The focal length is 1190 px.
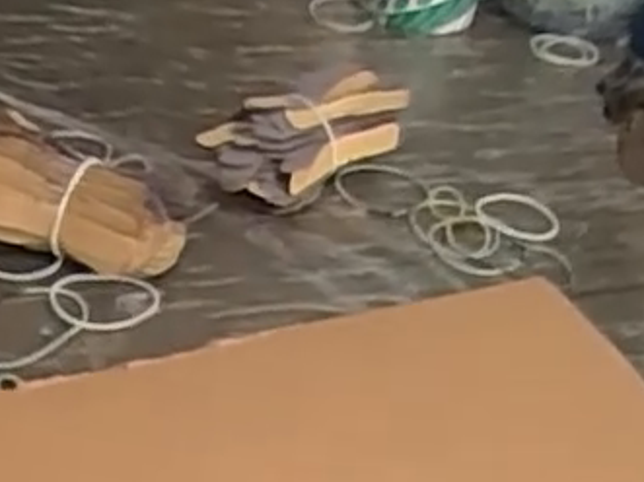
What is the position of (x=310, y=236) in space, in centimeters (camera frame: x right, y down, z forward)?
(-0.6, -0.3, 64.8)

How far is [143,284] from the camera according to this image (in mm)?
589

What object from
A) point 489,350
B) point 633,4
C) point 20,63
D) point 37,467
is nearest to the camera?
point 37,467

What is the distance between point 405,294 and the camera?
619 millimetres

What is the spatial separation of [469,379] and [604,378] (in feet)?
0.217

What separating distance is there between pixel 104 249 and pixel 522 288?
21.8cm

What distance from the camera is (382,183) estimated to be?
0.705m

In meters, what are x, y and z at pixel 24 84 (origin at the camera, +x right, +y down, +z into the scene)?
(-0.185, -0.098, 0.736)

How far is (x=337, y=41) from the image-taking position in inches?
33.19

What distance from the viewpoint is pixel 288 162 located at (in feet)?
2.084

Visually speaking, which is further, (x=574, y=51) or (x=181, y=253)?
(x=574, y=51)

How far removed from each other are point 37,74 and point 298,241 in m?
0.223

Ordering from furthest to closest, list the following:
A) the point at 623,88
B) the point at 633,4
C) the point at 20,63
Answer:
the point at 633,4
the point at 20,63
the point at 623,88

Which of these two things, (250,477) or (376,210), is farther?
(376,210)

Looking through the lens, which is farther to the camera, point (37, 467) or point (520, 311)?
point (520, 311)

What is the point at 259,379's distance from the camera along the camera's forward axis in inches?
21.04

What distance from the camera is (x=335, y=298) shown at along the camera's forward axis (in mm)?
608

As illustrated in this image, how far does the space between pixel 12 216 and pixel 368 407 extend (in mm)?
199

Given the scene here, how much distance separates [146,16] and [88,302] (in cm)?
31.1

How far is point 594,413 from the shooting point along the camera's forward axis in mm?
544

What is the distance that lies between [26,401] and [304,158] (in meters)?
0.210

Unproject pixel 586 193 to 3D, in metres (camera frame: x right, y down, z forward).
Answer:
(0.160, -0.029, 0.723)

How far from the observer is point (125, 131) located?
0.701m
